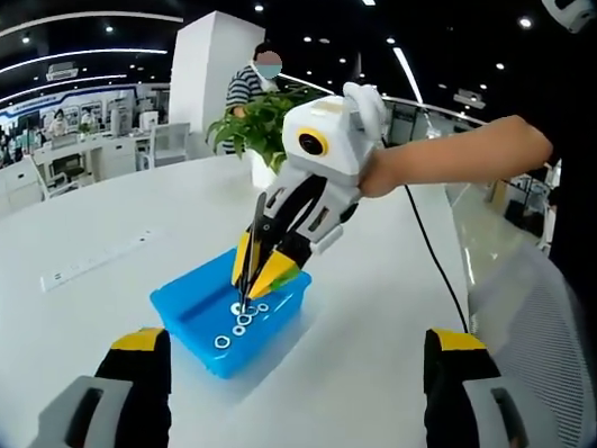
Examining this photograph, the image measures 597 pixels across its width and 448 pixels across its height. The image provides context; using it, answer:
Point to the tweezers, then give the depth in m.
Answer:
(252, 242), 0.205 m

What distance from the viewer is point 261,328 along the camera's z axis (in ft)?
0.741

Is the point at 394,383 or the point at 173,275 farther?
the point at 173,275

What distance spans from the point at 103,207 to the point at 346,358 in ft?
2.283

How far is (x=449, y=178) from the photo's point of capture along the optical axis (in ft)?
0.780

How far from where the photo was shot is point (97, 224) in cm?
42.3

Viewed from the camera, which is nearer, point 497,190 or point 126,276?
point 126,276

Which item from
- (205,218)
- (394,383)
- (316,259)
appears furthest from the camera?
(205,218)

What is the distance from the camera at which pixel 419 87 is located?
4567 millimetres

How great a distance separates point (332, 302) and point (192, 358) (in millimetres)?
206

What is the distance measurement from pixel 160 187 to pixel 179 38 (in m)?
3.680

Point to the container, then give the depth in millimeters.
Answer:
(195, 305), 278 millimeters

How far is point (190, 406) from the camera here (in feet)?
0.523

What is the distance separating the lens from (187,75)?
2.686 meters

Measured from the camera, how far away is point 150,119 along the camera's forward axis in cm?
267.3

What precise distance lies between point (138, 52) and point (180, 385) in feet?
19.889

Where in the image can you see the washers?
[238, 330]

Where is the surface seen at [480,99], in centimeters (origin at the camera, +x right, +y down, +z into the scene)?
(424.9, -289.6, 372.5)

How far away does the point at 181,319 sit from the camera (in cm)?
25.5

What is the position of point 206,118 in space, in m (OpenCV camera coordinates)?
(-1.226, -1.407, 2.782)
